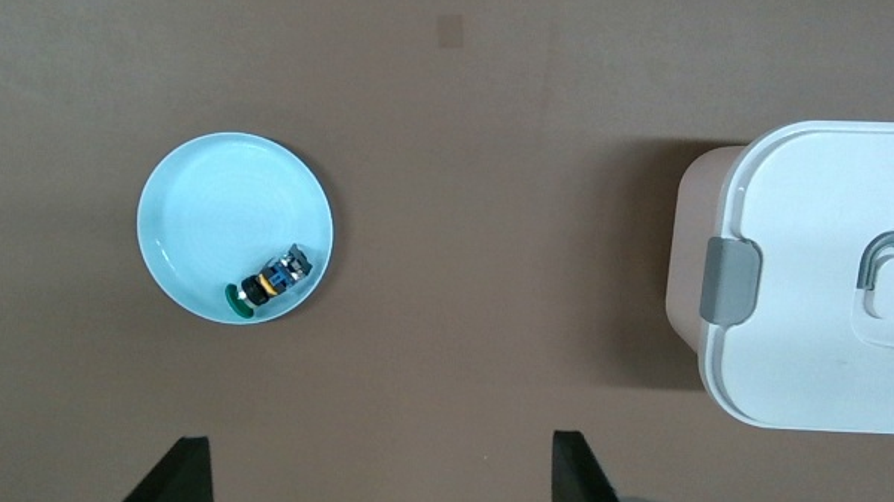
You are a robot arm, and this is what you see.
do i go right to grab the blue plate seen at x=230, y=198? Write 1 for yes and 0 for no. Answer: 0
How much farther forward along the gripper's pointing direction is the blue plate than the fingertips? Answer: approx. 399 mm
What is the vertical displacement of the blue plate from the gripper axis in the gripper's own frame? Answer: up 55 mm
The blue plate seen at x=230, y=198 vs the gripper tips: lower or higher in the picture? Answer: higher
